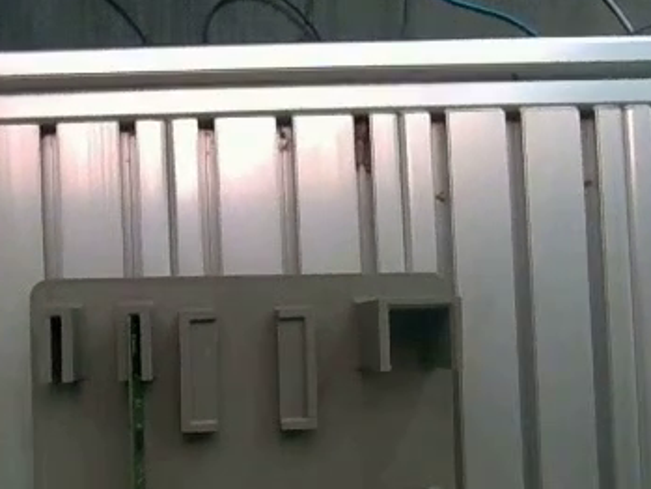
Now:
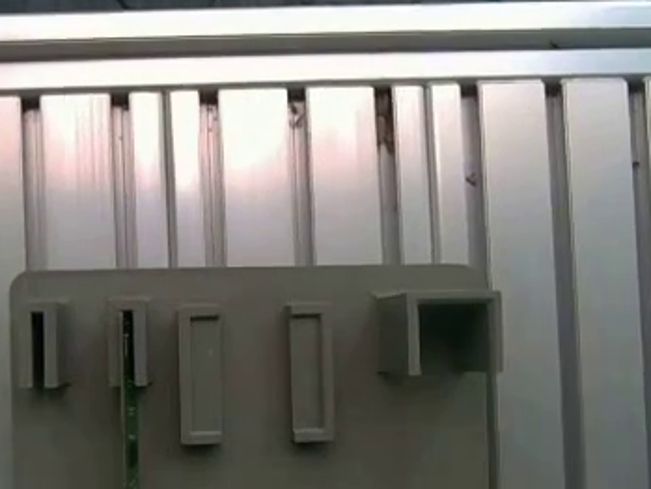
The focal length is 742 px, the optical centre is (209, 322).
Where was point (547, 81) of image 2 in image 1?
[507, 109]
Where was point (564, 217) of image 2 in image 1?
[523, 230]
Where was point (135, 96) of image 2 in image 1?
[141, 123]
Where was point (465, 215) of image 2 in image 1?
[434, 228]
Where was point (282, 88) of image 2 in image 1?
[271, 116]
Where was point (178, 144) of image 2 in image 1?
[179, 165]
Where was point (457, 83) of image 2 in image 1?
[428, 111]
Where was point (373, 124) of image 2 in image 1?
[353, 147]
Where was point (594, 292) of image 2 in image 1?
[549, 296]
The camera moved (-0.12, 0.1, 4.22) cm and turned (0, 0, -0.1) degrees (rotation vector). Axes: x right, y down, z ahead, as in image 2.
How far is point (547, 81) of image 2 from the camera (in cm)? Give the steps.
Same point in image 1: (507, 109)
Lens distortion: small
Corrected for the turn = (507, 109) rotated by (0, 0, 0.1) degrees = (507, 110)
Parallax in x = 507 − 547 = -40 px
Pixels from centre = 507 − 209 = 298 px
Depth = (focal length × move right − pixels from centre × move ahead) ÷ parallax = (742 × (-0.12) − 298 × 4.22) ÷ (-40) = (-89.04 − 1257.56) ÷ (-40) = -1346.6 ÷ (-40) = 33.7 cm
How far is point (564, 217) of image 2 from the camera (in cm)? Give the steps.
Same point in image 1: (523, 230)
Lens distortion: small
Corrected for the turn = (523, 230) rotated by (0, 0, 0.1) degrees = (523, 231)
Parallax in x = 523 − 564 = -41 px
Pixels from centre = 523 − 209 = 314 px
Depth = (focal length × move right − pixels from centre × move ahead) ÷ parallax = (742 × (-0.12) − 314 × 4.22) ÷ (-41) = (-89.04 − 1325.08) ÷ (-41) = -1414.12 ÷ (-41) = 34.5 cm
